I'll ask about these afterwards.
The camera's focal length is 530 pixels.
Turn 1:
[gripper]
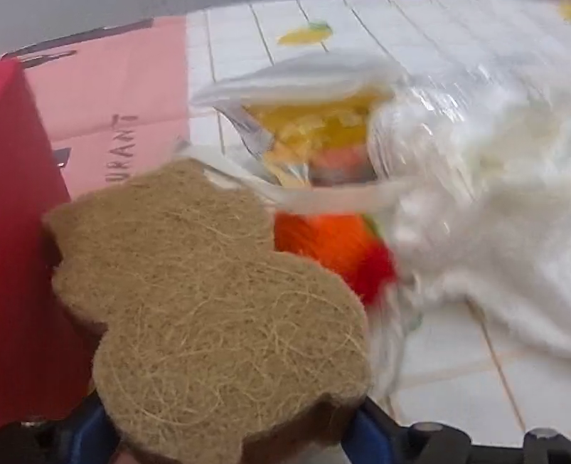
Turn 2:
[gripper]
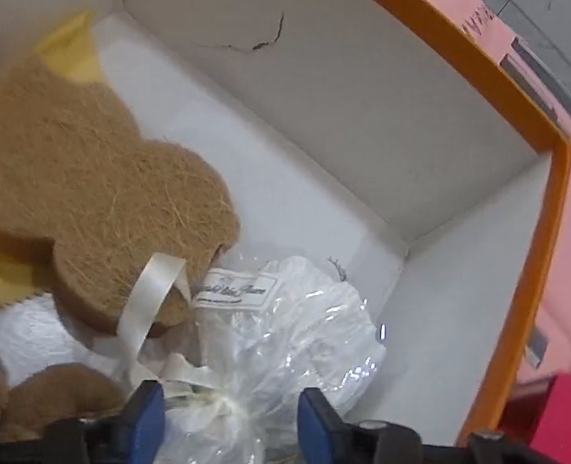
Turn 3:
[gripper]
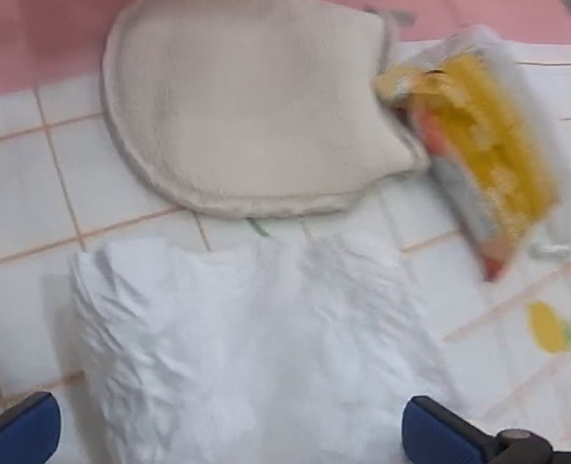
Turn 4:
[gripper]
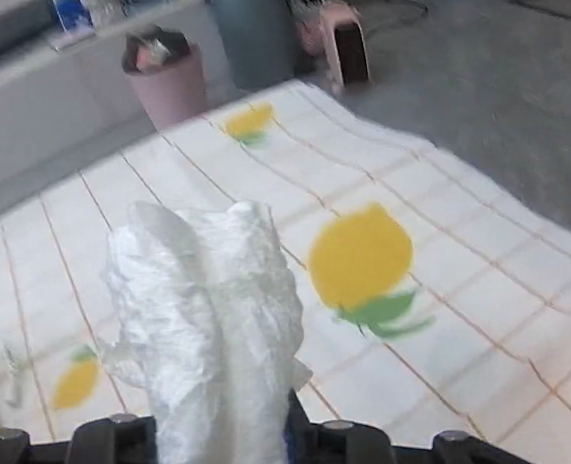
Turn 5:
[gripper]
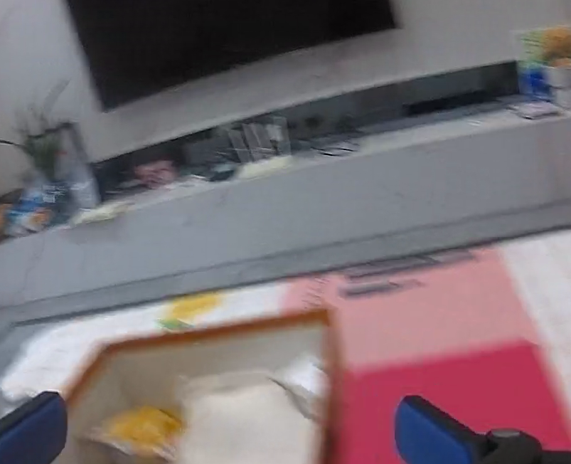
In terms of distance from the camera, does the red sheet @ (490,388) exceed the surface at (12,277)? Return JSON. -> {"estimate": false}
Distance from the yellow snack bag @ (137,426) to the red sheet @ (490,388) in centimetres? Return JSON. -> {"estimate_cm": 26.7}
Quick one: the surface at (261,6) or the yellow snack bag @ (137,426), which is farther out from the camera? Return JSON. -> {"estimate": "surface at (261,6)"}
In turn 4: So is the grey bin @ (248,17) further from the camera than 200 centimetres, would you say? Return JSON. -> {"estimate": false}
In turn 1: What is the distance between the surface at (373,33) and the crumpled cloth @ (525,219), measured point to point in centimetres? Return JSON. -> {"estimate_cm": 31.4}
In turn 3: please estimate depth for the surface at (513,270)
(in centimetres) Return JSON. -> {"estimate_cm": 29.7}
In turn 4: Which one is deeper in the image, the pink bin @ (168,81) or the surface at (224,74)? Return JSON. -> {"estimate": "surface at (224,74)"}
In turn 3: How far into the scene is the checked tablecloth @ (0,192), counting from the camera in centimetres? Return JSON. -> {"estimate_cm": 19.0}
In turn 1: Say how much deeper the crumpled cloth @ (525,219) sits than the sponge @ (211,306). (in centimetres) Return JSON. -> {"estimate_cm": 7.5}
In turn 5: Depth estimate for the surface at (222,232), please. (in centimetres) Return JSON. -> {"estimate_cm": 194.5}
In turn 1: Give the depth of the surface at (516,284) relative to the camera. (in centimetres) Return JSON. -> {"estimate_cm": 19.8}
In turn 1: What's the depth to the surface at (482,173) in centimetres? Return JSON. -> {"estimate_cm": 18.5}
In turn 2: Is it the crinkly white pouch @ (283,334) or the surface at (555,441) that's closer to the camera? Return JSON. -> {"estimate": "surface at (555,441)"}
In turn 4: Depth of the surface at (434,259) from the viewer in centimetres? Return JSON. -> {"estimate_cm": 33.1}
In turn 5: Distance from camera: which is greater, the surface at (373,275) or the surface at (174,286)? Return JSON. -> {"estimate": "surface at (174,286)"}
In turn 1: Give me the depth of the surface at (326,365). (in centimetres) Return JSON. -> {"estimate_cm": 10.9}
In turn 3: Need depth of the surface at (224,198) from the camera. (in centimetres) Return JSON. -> {"estimate_cm": 22.8}
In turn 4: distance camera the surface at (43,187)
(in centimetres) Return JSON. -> {"estimate_cm": 142.4}
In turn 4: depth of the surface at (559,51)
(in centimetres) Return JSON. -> {"estimate_cm": 154.1}
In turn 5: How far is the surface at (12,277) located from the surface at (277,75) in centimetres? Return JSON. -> {"estimate_cm": 145.5}
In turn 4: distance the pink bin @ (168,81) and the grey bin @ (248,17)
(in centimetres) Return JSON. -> {"estimate_cm": 37.1}
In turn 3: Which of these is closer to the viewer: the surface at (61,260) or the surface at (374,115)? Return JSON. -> {"estimate": "surface at (61,260)"}
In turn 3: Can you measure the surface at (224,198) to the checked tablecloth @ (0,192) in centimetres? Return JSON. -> {"estimate_cm": 9.5}
